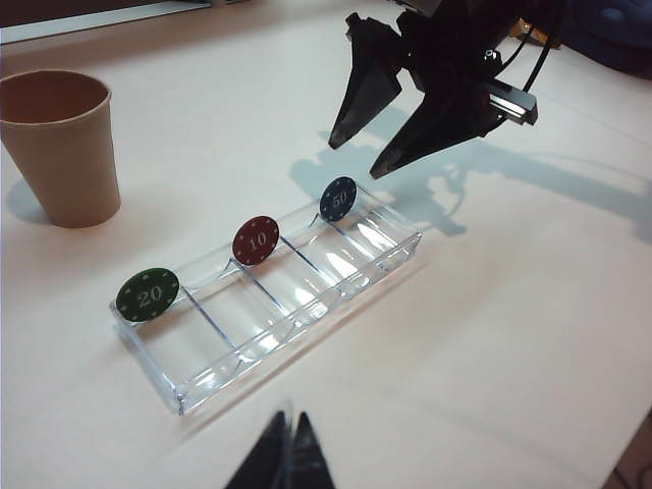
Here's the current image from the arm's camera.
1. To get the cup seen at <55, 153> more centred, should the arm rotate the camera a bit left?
Yes
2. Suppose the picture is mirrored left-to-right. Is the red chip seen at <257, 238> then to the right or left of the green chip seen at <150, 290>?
Left
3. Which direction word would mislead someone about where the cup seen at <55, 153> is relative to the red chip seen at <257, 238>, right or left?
Right
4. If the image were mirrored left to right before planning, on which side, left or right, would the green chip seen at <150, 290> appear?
Right
